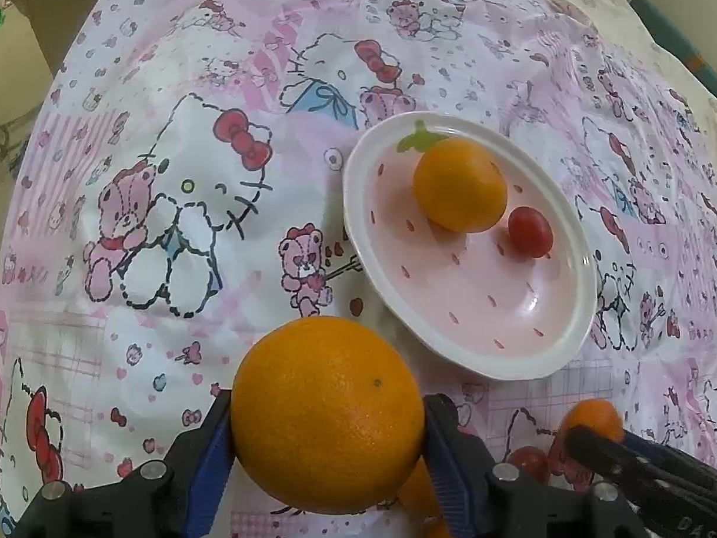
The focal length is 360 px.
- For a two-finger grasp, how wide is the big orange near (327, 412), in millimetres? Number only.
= 55
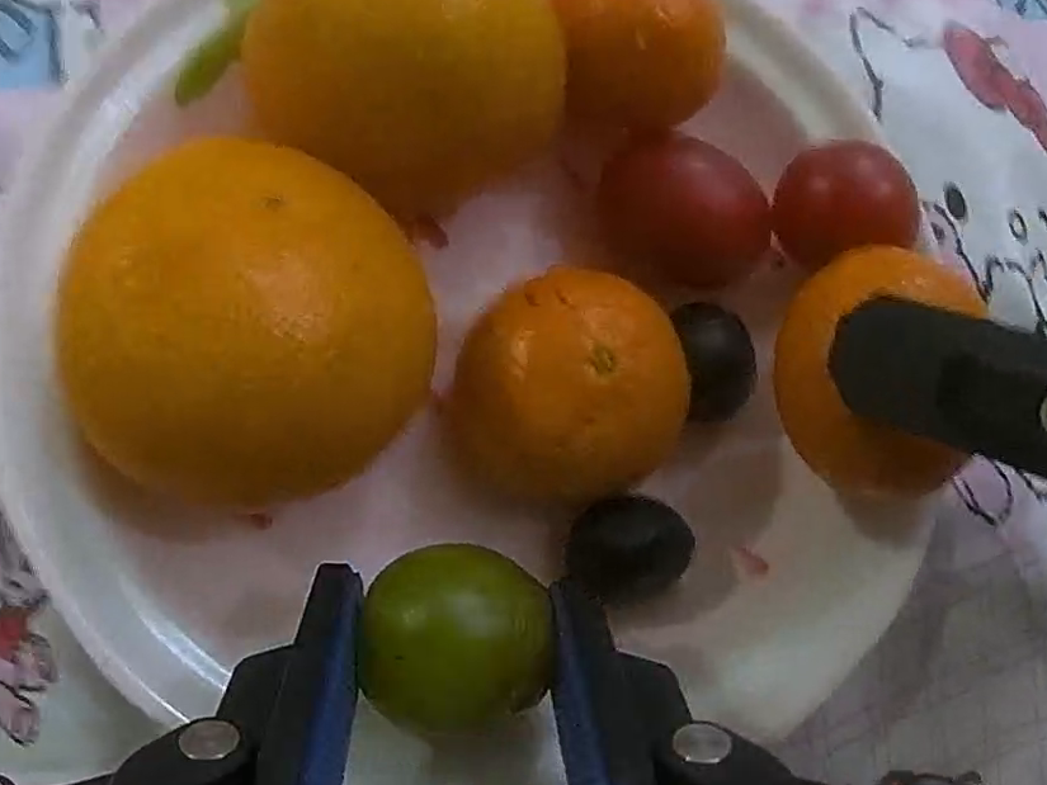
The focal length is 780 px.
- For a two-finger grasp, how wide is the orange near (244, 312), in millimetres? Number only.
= 59
